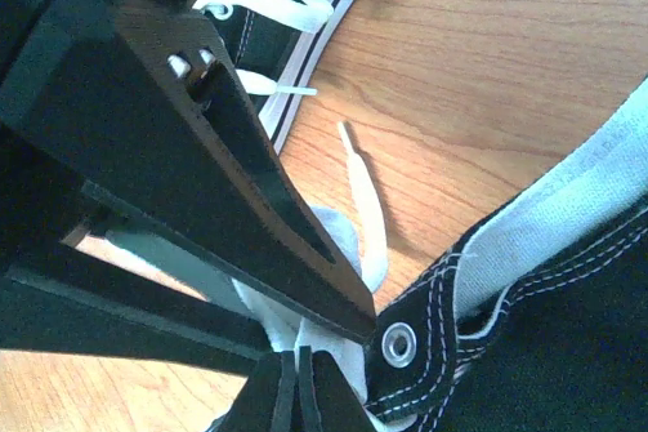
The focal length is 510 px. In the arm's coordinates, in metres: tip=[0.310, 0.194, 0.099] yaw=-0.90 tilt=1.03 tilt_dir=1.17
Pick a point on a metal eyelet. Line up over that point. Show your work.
Metal eyelet: at (400, 337)
Where the gripper would land: (382, 384)
Error right in the picture ≈ 0.006 m
Error up in the picture ≈ 0.011 m
Picture right, in the arm's axes = (cos(yaw), sin(yaw)) = (cos(-0.90), sin(-0.90)) = (0.622, -0.783)
Picture up, in the arm's axes = (-sin(yaw), cos(yaw)) = (0.783, 0.622)
Move = error right · picture right + error up · picture up = 0.006 · (0.622, -0.783) + 0.011 · (0.783, 0.622) = (0.012, 0.002) m
Target = tip + move = (0.310, 0.194) + (0.012, 0.002) = (0.322, 0.196) m
Length of the move = √(0.012² + 0.002²) = 0.012 m
Lined up already (within 0.02 m)? 0.012 < 0.02, so yes
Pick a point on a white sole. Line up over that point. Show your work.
White sole: at (285, 105)
Where the gripper would land: (382, 384)
Error right in the picture ≈ -0.068 m
Error up in the picture ≈ 0.127 m
Picture right, in the arm's axes = (cos(yaw), sin(yaw)) = (cos(-0.90), sin(-0.90)) = (0.622, -0.783)
Picture up, in the arm's axes = (-sin(yaw), cos(yaw)) = (0.783, 0.622)
Move = error right · picture right + error up · picture up = -0.068 · (0.622, -0.783) + 0.127 · (0.783, 0.622) = (0.057, 0.132) m
Target = tip + move = (0.310, 0.194) + (0.057, 0.132) = (0.367, 0.326) m
Length of the move = √(0.057² + 0.132²) = 0.144 m
Lined up already (within 0.02 m)? 0.144 ≥ 0.02, so no
